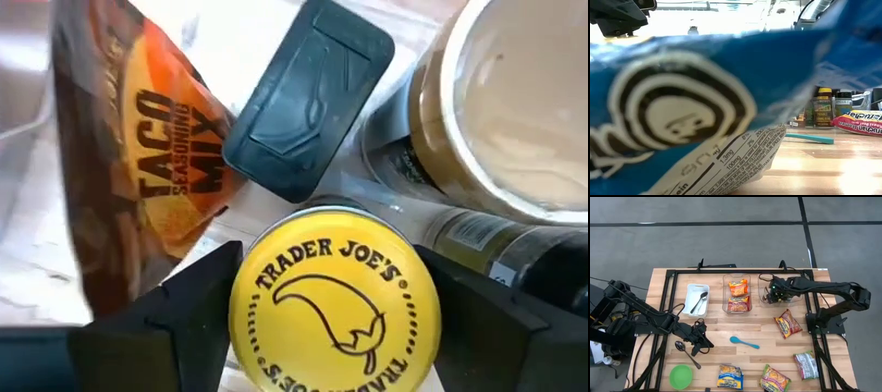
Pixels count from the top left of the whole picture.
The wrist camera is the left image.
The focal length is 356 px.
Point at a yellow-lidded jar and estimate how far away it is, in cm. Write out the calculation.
Pixel: (336, 308)
Edges: (231, 299), (438, 299)
Span in the image = 438 - 231 = 207 px
Real span: about 4.4 cm
Depth = focal length * real span / span in the image = 356 * 4.4 / 207 = 7.6 cm
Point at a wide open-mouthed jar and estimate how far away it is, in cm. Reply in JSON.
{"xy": [542, 109], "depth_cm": 7.4}
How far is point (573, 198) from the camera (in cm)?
7.3
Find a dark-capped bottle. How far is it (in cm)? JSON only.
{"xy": [569, 264], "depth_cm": 9.1}
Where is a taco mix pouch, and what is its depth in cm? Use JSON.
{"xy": [150, 164], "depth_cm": 10.8}
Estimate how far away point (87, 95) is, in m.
0.074
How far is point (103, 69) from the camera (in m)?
0.084
